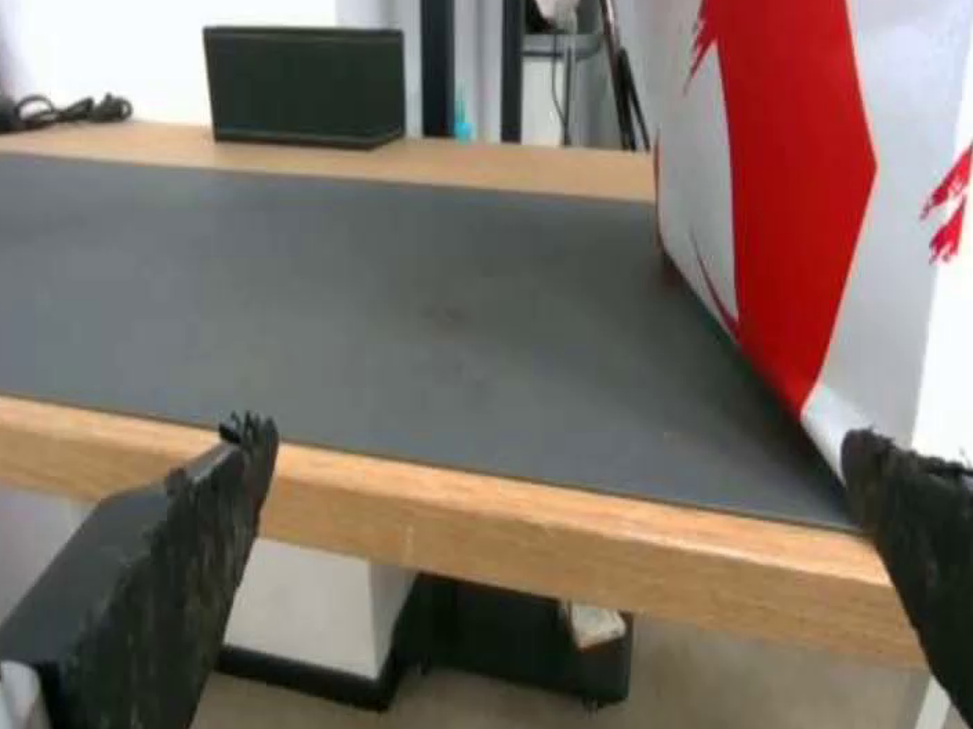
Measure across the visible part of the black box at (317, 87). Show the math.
Real size ~ 22.3 cm
Endpoints: (209, 85), (404, 89)
Size in the image = sqrt((404 - 209)**2 + (89 - 85)**2) = 195 px
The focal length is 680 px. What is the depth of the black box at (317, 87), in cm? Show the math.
Distance from the camera = focal length * real size / size in the image = 680 * 22.3 / 195 = 77.8 cm
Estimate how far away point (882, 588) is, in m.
0.184
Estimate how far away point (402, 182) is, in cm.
60.1
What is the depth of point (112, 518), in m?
0.094
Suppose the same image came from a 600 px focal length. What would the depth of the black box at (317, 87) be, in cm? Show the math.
Distance from the camera = focal length * real size / size in the image = 600 * 22.3 / 195 = 68.6 cm
